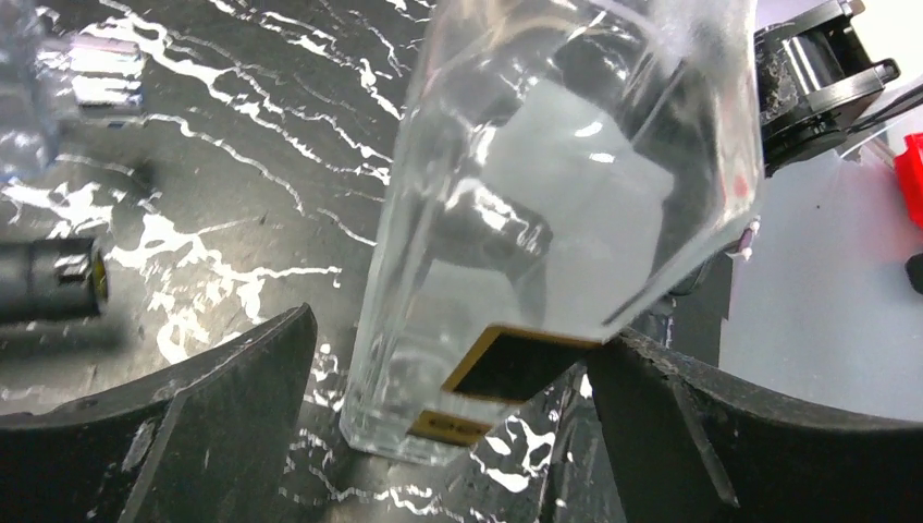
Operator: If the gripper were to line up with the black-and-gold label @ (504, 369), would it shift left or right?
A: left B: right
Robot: B: right
